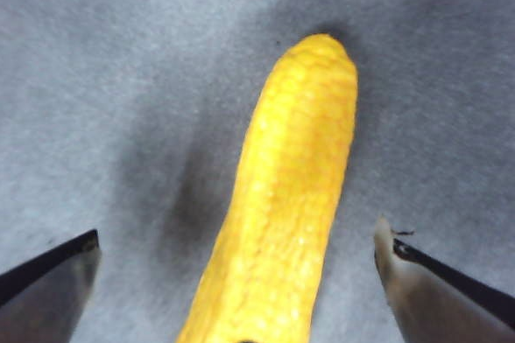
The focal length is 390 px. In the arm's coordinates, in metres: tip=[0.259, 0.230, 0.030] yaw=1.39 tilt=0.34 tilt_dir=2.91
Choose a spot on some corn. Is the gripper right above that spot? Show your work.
Corn: at (296, 174)
Spot straight below the gripper: (241, 241)
Gap right in the picture ≈ 0.016 m
Gap up in the picture ≈ 0.023 m
Picture right, in the arm's axes = (cos(yaw), sin(yaw)) = (cos(1.39), sin(1.39)) = (0.180, 0.984)
Picture up, in the arm's axes = (-sin(yaw), cos(yaw)) = (-0.984, 0.180)
Move = gap right × picture right + gap up × picture up = 0.016 × (0.180, 0.984) + 0.023 × (-0.984, 0.180) = (-0.020, 0.020) m
New position = tip + move = (0.259, 0.230) + (-0.020, 0.020) = (0.239, 0.250) m
Distance to move = √((-0.020)² + 0.020²) = 0.028 m
Lined up (within 0.02 m)? 0.028 ≥ 0.02, so no
